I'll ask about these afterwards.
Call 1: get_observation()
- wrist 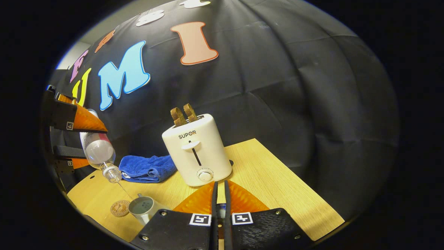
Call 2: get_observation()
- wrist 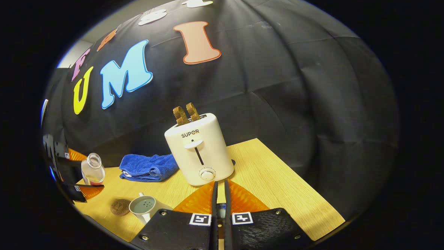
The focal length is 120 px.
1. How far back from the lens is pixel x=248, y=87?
46.5 centimetres
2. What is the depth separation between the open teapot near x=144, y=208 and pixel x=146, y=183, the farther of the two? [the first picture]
17.1 centimetres
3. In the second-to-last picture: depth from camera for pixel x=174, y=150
22.7 centimetres
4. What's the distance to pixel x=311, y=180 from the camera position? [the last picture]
36.7 centimetres
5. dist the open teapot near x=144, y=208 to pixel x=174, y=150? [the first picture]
14.5 centimetres
